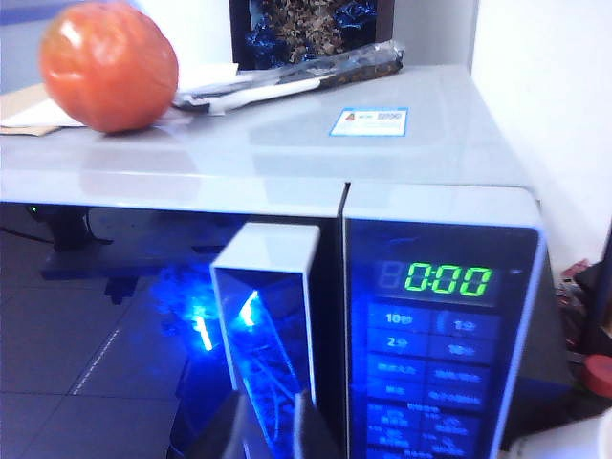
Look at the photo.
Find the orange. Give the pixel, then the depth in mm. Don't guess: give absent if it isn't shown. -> [108, 65], 242 mm
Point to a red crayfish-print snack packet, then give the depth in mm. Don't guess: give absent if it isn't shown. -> absent
